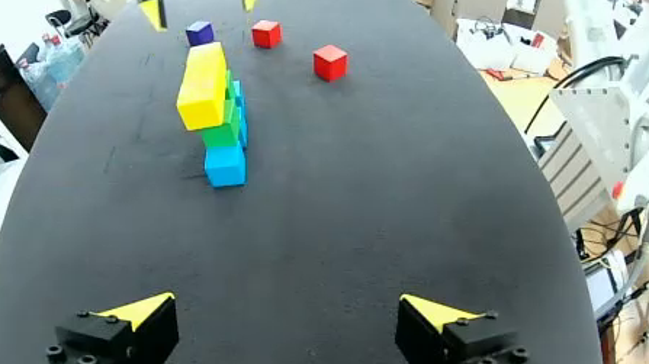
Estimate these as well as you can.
Query: Look at the end blue cube at column 224, row 163: is the red cube at column 331, row 61 to its left or its right in the photo?
Result: Right
Query: Tell me whether the purple cube at column 199, row 32 has to head closer to the camera or farther from the camera to reach the yellow cube at column 202, row 93.
Result: Closer
Query: For the red cube at column 331, row 61 to reach the yellow cube at column 202, row 93, which depth direction relative to the camera is needed: farther or closer?
Result: Closer
Query: In terms of the image's left and right, which way does the red cube at column 331, row 61 go to reach the yellow cube at column 202, row 93?
Result: Left
Query: in terms of distance from the camera, is the end blue cube at column 224, row 163 farther or closer than the purple cube at column 199, row 32?
Result: Closer
Query: Horizontally in the photo, is the path from the red cube at column 331, row 61 to the purple cube at column 199, row 32 to the right or to the left?
Result: Left
Query: To head to the yellow cube at column 202, row 93, should the purple cube at column 199, row 32 move down or up in the image?
Result: Down
